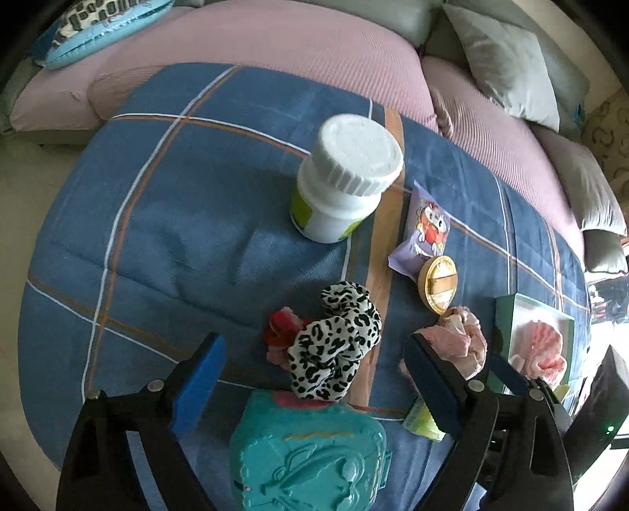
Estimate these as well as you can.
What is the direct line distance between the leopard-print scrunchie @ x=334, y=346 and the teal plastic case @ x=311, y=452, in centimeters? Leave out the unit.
5.8
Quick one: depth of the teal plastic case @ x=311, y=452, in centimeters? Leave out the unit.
8.8
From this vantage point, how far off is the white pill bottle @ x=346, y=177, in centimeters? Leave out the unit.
11.4
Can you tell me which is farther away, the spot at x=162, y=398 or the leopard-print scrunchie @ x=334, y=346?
leopard-print scrunchie @ x=334, y=346
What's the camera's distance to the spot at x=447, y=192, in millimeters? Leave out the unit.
243
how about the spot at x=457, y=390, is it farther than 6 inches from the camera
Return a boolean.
false
